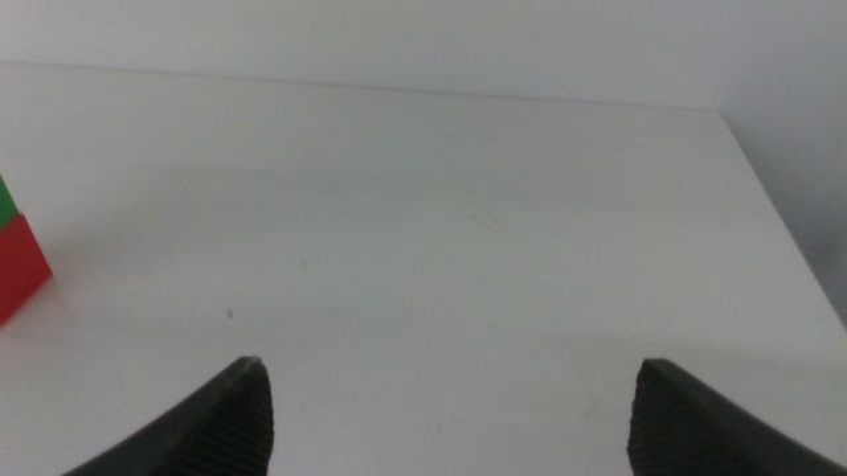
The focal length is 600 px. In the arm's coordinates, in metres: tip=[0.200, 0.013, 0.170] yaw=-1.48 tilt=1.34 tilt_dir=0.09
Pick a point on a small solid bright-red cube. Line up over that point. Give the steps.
Small solid bright-red cube: at (24, 270)
Spot straight below the gripper: below the image
Error right in the image ≈ -0.246 m
Error up in the image ≈ 0.209 m
Image right, in the arm's axes = (cos(yaw), sin(yaw)) = (cos(-1.48), sin(-1.48)) = (0.091, -0.996)
Image up, in the arm's axes = (-sin(yaw), cos(yaw)) = (0.996, 0.091)
Move = error right · image right + error up · image up = -0.246 · (0.091, -0.996) + 0.209 · (0.996, 0.091) = (0.186, 0.264) m
New position = tip + move = (0.200, 0.013) + (0.186, 0.264) = (0.386, 0.277) m
Distance to move = √(0.186² + 0.264²) = 0.323 m
Lined up to begin with (within 0.02 m)? 0.323 ≥ 0.02, so no
